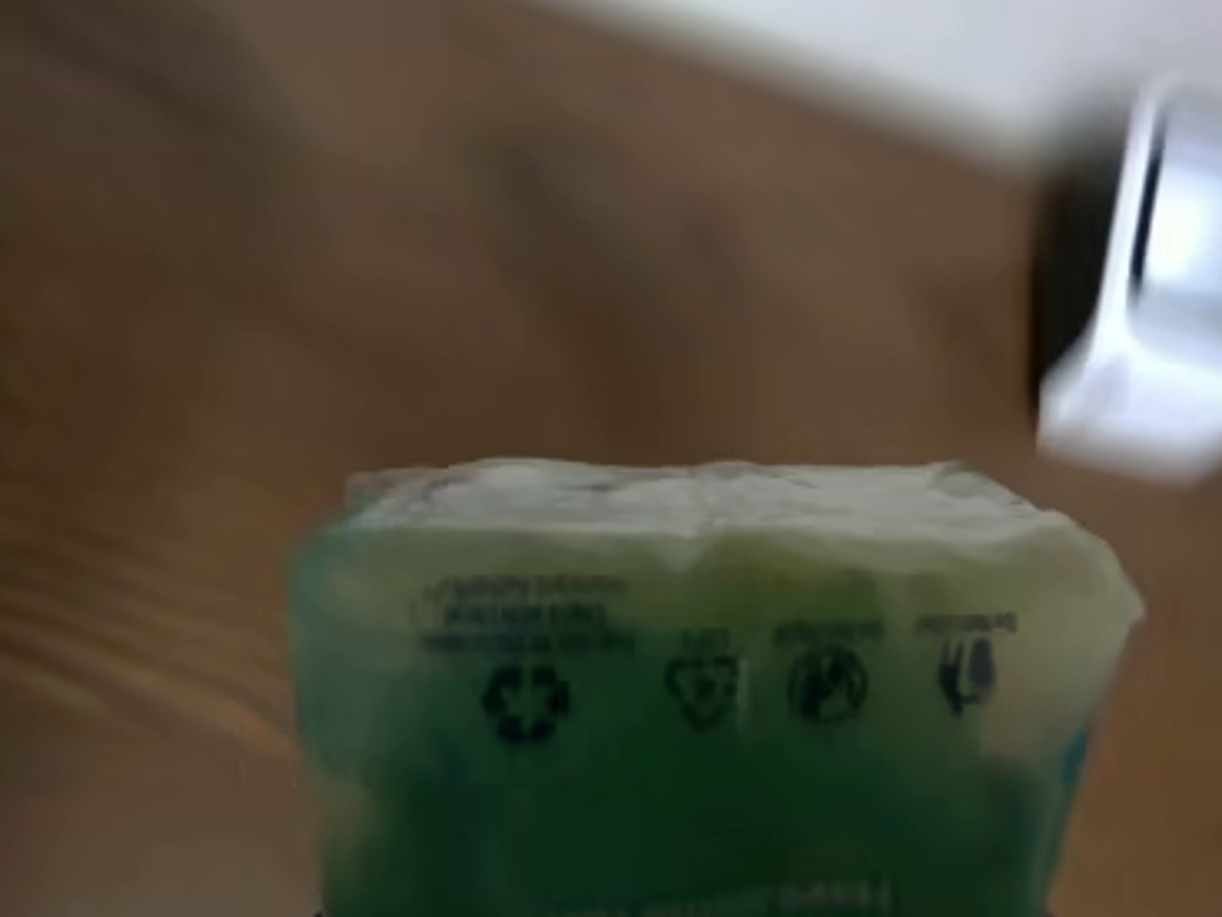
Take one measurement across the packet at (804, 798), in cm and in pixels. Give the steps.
Physical size: about 4.5 cm
Edge pixels: (322, 794), (1069, 801)
Size in pixels = sqrt((1069 - 322)^2 + (801 - 794)^2) = 747 px
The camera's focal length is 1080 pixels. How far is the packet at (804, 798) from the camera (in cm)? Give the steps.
Depth = focal length * physical size / size in pixels = 1080 * 4.5 / 747 = 6.5 cm
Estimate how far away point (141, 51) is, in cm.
41.4
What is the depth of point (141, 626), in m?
0.351
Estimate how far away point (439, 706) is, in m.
0.062
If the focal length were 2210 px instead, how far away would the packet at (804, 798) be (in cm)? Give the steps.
Depth = focal length * physical size / size in pixels = 2210 * 4.5 / 747 = 13.3 cm
